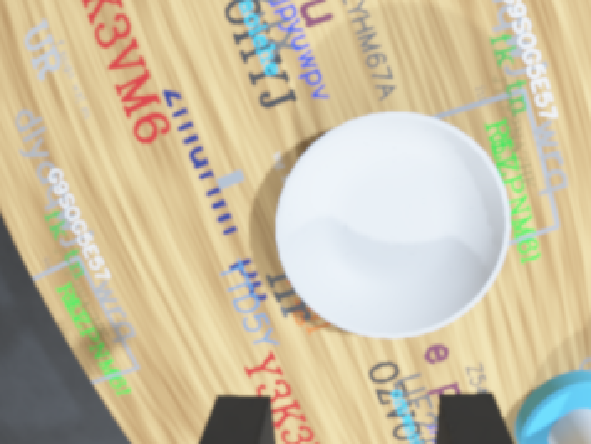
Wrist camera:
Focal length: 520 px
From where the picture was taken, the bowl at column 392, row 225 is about 0.318 metres away.
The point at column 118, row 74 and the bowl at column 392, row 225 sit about 0.199 metres from each other.
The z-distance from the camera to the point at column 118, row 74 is 0.310 metres.
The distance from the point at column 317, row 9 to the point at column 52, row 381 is 1.125 metres.
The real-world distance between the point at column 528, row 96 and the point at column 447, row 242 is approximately 0.106 metres.
